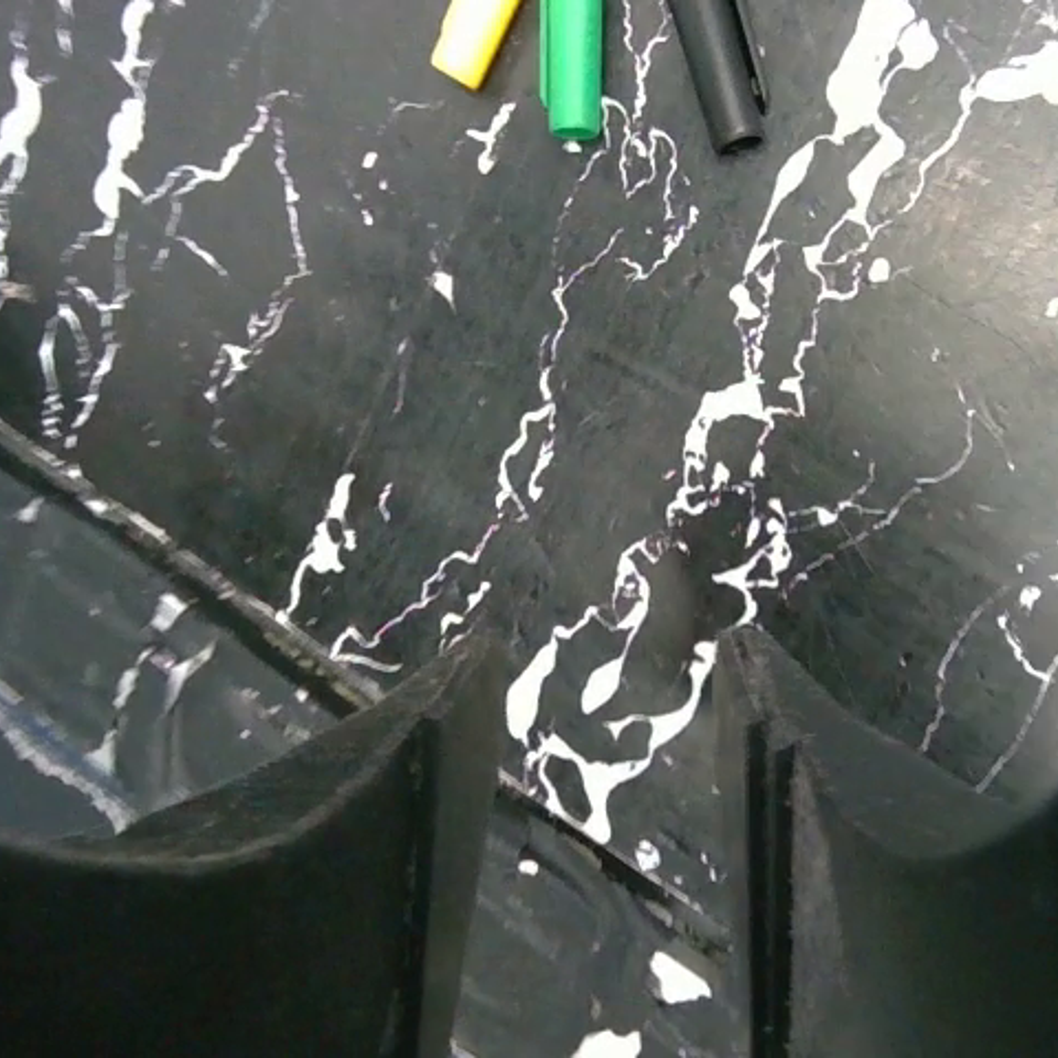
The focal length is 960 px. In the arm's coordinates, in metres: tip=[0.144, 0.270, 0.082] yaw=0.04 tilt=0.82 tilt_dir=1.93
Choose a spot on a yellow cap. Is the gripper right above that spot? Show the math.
Yellow cap: at (461, 56)
Where the gripper would land: (714, 584)
Gap right in the picture ≈ -0.052 m
Gap up in the picture ≈ 0.114 m
Picture right, in the arm's axes = (cos(yaw), sin(yaw)) = (cos(0.04), sin(0.04)) = (0.999, 0.040)
Picture up, in the arm's axes = (-sin(yaw), cos(yaw)) = (-0.040, 0.999)
Move = gap right × picture right + gap up × picture up = -0.052 × (0.999, 0.040) + 0.114 × (-0.040, 0.999) = (-0.057, 0.112) m
New position = tip + move = (0.144, 0.270) + (-0.057, 0.112) = (0.087, 0.382) m
Length of the move = √((-0.057)² + 0.112²) = 0.126 m
Lined up (within 0.02 m)? 0.126 ≥ 0.02, so no
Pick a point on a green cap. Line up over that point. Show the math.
Green cap: at (578, 98)
Where the gripper would land: (714, 584)
Gap right in the picture ≈ -0.026 m
Gap up in the picture ≈ 0.103 m
Picture right, in the arm's axes = (cos(yaw), sin(yaw)) = (cos(0.04), sin(0.04)) = (0.999, 0.040)
Picture up, in the arm's axes = (-sin(yaw), cos(yaw)) = (-0.040, 0.999)
Move = gap right × picture right + gap up × picture up = -0.026 × (0.999, 0.040) + 0.103 × (-0.040, 0.999) = (-0.030, 0.102) m
New position = tip + move = (0.144, 0.270) + (-0.030, 0.102) = (0.114, 0.372) m
Length of the move = √((-0.030)² + 0.102²) = 0.106 m
Already lined up (within 0.02 m)? 0.106 ≥ 0.02, so no
